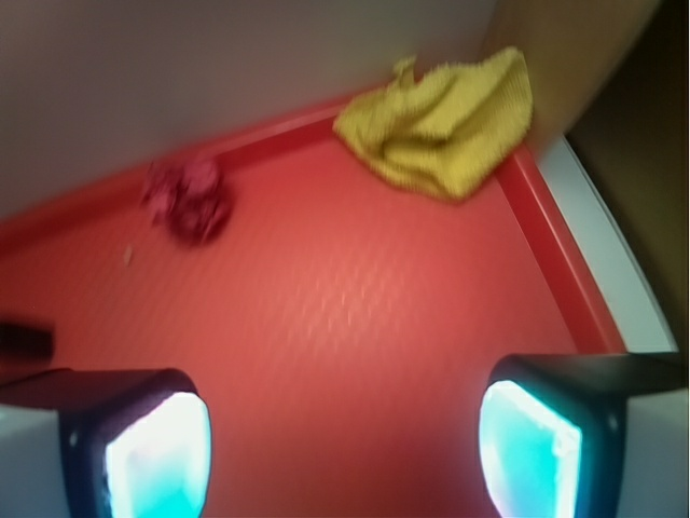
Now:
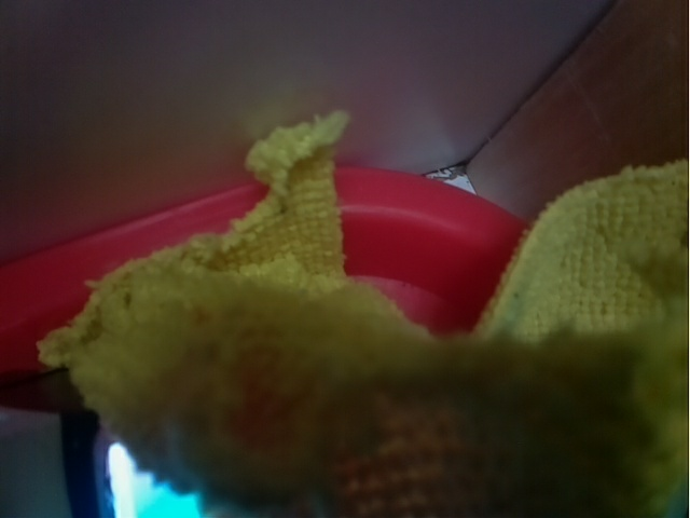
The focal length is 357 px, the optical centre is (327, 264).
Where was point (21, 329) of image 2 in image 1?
[331, 115]
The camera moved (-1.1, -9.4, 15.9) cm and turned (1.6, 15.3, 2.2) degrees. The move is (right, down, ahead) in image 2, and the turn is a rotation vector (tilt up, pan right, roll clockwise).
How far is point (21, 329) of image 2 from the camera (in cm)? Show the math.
In image 1: (331, 115)
Lens distortion: too large to triangulate
Depth ≈ 5.1 cm
